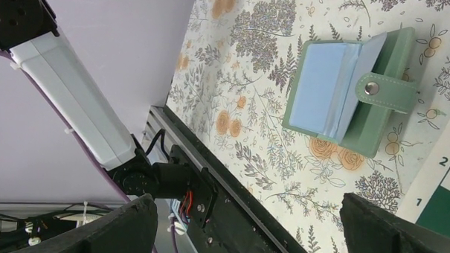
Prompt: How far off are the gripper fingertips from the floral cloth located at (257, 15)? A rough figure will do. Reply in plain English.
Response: The floral cloth is 391 mm away.

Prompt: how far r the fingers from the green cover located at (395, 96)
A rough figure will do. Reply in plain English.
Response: Around 150 mm, I'd say.

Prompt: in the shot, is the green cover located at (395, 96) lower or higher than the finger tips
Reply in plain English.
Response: The green cover located at (395, 96) is higher in the shot.

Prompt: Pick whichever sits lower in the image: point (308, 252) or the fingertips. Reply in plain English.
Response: In the image, point (308, 252) appears lower than the fingertips.

